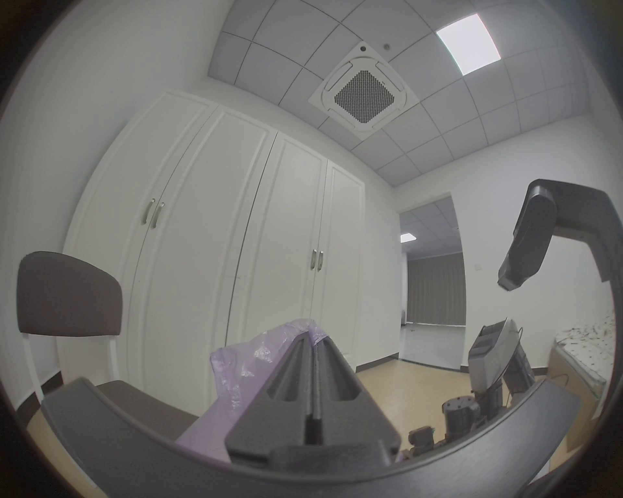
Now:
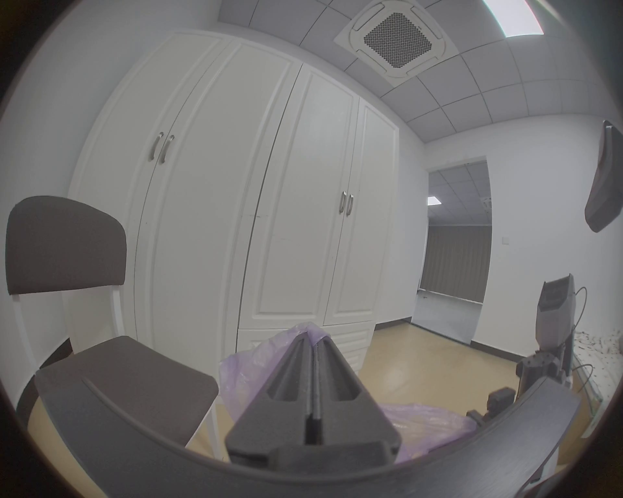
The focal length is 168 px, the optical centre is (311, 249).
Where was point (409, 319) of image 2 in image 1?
[396, 355]
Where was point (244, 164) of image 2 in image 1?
[225, 231]
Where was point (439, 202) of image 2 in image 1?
[414, 238]
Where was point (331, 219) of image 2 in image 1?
[304, 275]
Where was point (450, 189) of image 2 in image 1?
[422, 225]
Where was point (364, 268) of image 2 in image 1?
[339, 315]
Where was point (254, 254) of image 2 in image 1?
[236, 311]
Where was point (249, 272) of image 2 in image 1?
[231, 326]
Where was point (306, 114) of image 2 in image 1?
[280, 181]
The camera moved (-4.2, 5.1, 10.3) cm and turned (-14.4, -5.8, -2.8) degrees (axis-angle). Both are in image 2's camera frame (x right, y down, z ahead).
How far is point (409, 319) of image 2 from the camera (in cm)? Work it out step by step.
Same point in image 1: (396, 355)
Lens distortion: too large to triangulate
Estimated depth ≈ 223.5 cm
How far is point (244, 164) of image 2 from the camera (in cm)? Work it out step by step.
Same point in image 1: (225, 231)
Lens distortion: too large to triangulate
Estimated depth ≈ 55.6 cm
